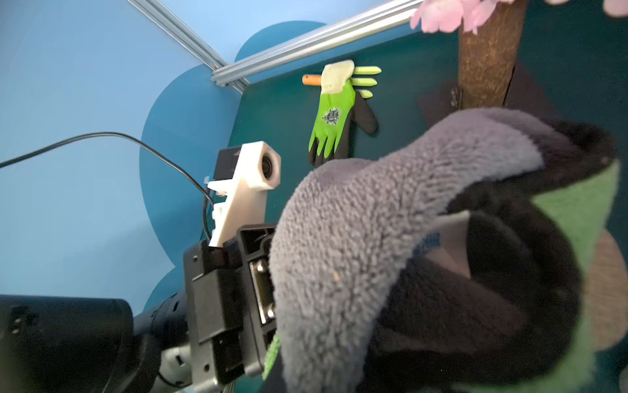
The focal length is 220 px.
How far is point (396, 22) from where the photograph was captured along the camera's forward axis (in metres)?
0.400

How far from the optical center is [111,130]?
1.717 feet

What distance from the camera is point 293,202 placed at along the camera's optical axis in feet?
0.225

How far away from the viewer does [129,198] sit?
55.5 centimetres

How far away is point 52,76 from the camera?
1.453 feet

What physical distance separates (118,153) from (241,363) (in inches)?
24.90

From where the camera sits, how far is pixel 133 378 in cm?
13.5

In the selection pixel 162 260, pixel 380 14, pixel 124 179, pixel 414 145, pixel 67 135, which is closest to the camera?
pixel 414 145

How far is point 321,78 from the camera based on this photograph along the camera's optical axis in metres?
0.538

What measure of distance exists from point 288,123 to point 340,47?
0.211 m

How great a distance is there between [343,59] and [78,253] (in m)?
0.736

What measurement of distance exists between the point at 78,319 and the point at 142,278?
0.580 m

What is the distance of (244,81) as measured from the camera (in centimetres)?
75.6

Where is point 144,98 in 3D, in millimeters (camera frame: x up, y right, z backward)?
(221, -439, -571)

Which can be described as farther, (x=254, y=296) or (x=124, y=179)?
(x=124, y=179)

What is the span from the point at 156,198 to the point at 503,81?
2.460ft

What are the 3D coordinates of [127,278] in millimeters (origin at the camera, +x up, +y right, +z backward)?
(-211, -473, -560)

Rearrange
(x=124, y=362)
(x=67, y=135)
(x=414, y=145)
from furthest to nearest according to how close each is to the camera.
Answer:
1. (x=67, y=135)
2. (x=124, y=362)
3. (x=414, y=145)

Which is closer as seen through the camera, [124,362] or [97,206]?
[124,362]

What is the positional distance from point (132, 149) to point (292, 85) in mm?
442

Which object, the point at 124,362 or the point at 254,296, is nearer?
the point at 254,296

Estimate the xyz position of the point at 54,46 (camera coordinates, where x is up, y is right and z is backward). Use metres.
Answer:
(0.268, -0.520, -0.441)

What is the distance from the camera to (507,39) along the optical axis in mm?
211
